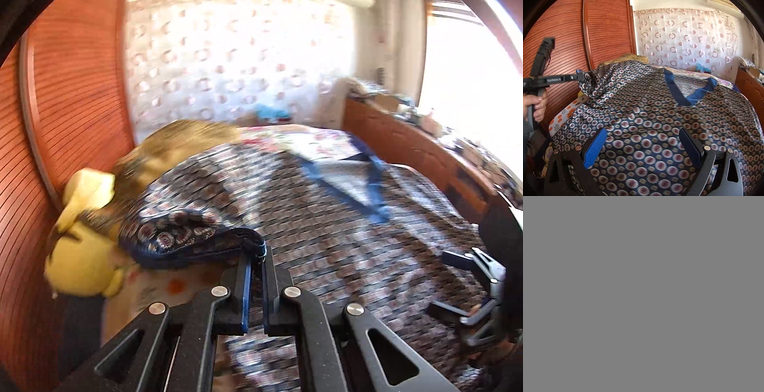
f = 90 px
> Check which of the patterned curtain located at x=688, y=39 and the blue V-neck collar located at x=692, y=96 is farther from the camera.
the patterned curtain
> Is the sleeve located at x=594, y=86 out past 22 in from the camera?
no
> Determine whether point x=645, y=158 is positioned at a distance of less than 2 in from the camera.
no
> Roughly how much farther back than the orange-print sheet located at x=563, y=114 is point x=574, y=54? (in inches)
12.8 in
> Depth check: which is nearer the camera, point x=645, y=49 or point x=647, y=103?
point x=647, y=103
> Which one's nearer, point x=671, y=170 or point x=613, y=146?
point x=671, y=170
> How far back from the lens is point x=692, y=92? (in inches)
10.1 in
